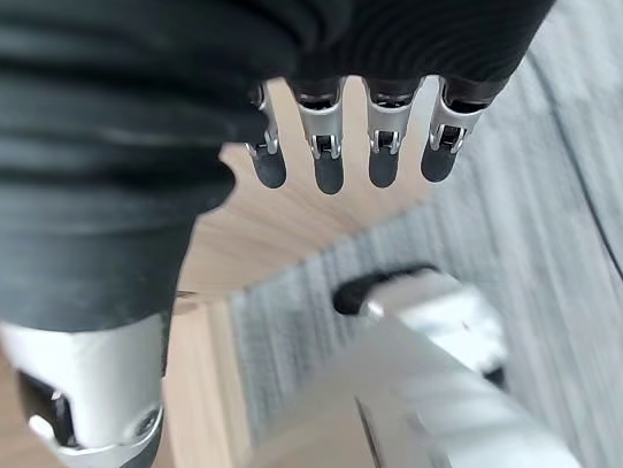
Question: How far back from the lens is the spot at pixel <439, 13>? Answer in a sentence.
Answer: The range from the camera to the spot at pixel <439, 13> is 2.6 inches.

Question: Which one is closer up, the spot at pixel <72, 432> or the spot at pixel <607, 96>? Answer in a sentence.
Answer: Checking the spot at pixel <72, 432> against the spot at pixel <607, 96>, the one with less depth is the spot at pixel <72, 432>.

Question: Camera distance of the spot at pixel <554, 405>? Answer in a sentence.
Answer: The estimated depth of the spot at pixel <554, 405> from the camera is 19.9 inches.

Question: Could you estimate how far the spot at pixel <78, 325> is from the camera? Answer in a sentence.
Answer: The camera's distance to the spot at pixel <78, 325> comes out to 2.2 inches.

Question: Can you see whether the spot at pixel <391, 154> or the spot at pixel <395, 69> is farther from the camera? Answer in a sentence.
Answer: Of the spot at pixel <391, 154> and the spot at pixel <395, 69>, the one sitting further away is the spot at pixel <391, 154>.

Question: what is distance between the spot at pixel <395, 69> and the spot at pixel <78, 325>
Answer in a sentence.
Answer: The spot at pixel <395, 69> and the spot at pixel <78, 325> are 3.1 inches apart.

